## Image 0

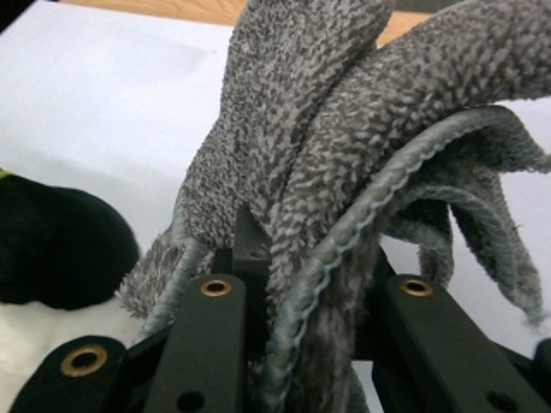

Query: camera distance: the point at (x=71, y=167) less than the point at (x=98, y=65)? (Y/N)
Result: Y
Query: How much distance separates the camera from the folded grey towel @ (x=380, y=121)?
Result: 73 millimeters
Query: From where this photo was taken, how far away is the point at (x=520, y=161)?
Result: 92 millimeters
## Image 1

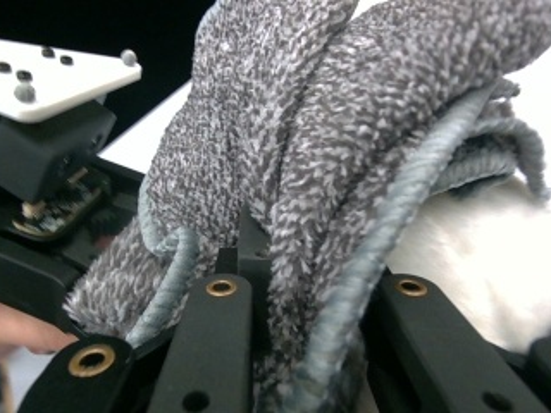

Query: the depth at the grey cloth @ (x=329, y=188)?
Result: 74 millimeters
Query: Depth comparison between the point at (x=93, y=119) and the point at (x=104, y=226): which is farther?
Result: the point at (x=104, y=226)
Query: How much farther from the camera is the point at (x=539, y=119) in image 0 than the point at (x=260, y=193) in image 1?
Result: 157 millimeters
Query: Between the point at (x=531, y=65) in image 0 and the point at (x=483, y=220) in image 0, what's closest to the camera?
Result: the point at (x=531, y=65) in image 0
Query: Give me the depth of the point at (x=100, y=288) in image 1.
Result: 109 millimeters
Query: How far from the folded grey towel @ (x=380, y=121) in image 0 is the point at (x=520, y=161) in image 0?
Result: 44 millimeters
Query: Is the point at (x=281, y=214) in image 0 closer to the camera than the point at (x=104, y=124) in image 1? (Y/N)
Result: Y
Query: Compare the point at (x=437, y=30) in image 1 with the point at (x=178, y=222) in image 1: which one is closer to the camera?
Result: the point at (x=437, y=30) in image 1
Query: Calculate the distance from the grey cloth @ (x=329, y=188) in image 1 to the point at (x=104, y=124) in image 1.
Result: 103 millimeters
